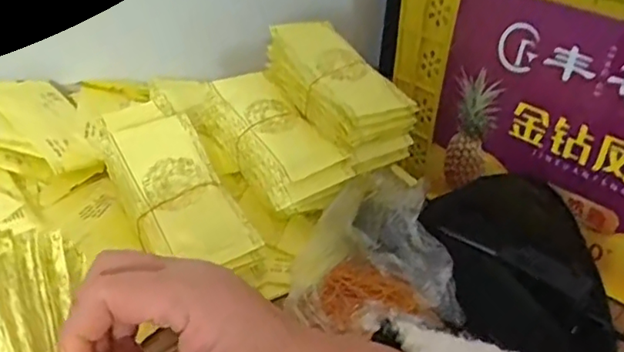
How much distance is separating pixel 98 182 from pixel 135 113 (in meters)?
0.098

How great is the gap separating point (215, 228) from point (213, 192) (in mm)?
39

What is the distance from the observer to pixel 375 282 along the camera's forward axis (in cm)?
53.0

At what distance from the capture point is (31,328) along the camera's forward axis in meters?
0.266

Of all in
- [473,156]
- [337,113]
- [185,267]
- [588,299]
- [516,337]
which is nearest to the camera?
[185,267]

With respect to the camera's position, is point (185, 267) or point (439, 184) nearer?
point (185, 267)

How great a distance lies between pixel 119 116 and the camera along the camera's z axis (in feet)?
2.214

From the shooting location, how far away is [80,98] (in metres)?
0.713

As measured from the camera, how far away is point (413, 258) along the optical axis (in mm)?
525

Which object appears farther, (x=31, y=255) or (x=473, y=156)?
(x=473, y=156)

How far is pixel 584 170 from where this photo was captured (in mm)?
571

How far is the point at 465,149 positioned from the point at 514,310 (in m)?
0.207

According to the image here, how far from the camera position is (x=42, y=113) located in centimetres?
66.6

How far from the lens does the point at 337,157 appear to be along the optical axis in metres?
0.607

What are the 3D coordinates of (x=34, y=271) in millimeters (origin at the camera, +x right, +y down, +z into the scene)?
(-134, 46, 286)

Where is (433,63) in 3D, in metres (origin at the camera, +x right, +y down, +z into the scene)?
(0.135, -0.125, 0.663)

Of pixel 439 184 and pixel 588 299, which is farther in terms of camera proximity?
pixel 439 184

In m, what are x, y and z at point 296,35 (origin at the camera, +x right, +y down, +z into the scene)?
(-0.018, -0.158, 0.673)

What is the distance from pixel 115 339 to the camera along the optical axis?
0.292 m

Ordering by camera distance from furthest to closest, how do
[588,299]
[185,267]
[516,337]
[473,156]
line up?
[473,156]
[516,337]
[588,299]
[185,267]

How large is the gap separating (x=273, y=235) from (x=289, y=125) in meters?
0.115

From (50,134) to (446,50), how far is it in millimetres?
437
